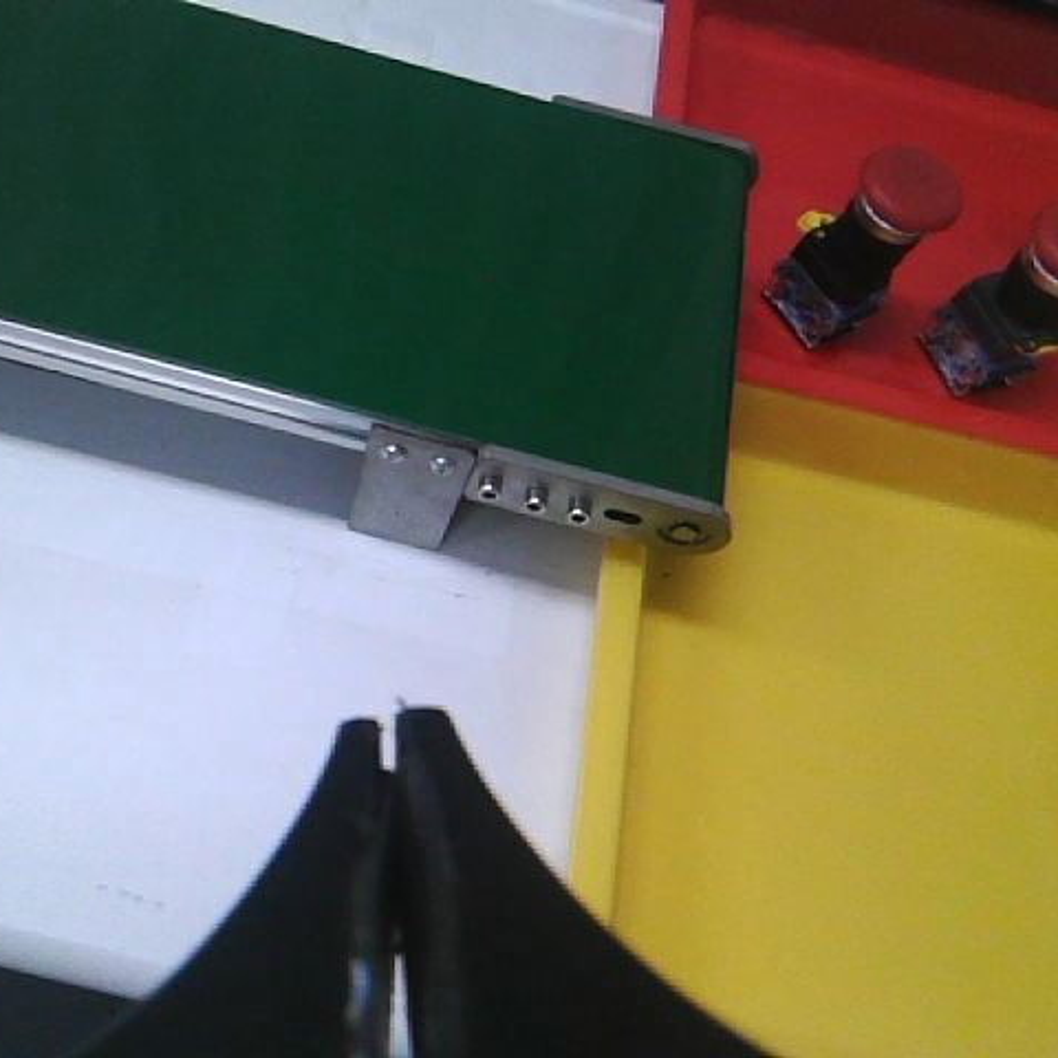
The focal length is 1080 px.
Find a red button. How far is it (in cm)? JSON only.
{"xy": [911, 188], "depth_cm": 38.8}
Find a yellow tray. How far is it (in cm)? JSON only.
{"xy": [838, 821], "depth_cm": 35.6}
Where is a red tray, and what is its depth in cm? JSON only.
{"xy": [979, 82], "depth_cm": 53.6}
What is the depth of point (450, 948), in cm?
7.2
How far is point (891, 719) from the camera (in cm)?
37.5
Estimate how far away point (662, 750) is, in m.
0.360
